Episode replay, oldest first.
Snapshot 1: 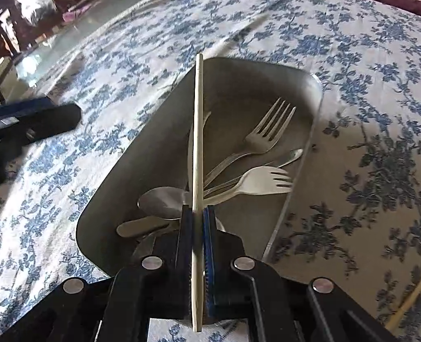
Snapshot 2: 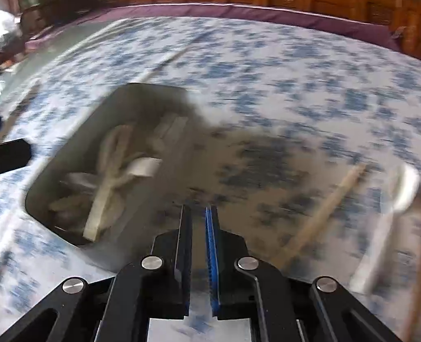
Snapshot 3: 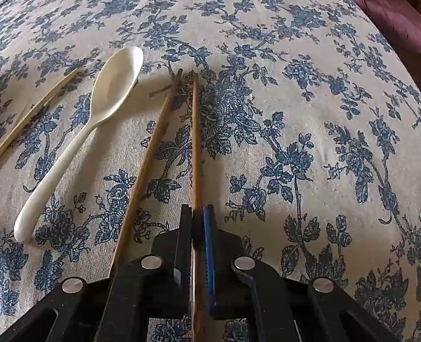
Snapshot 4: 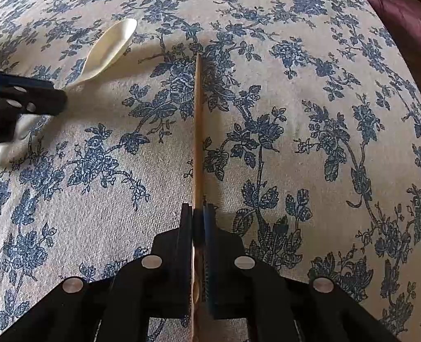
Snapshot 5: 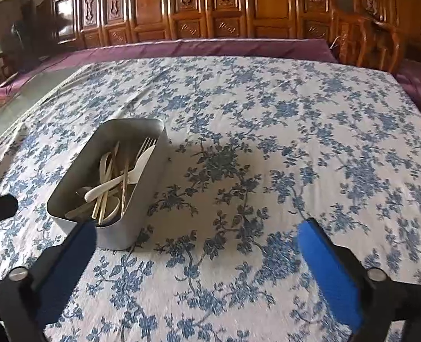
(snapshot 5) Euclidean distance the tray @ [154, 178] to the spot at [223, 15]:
118.1 cm
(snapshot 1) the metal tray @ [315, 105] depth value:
19.4 cm
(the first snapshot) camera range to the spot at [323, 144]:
21.6 cm
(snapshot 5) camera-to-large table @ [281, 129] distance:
43.5 cm
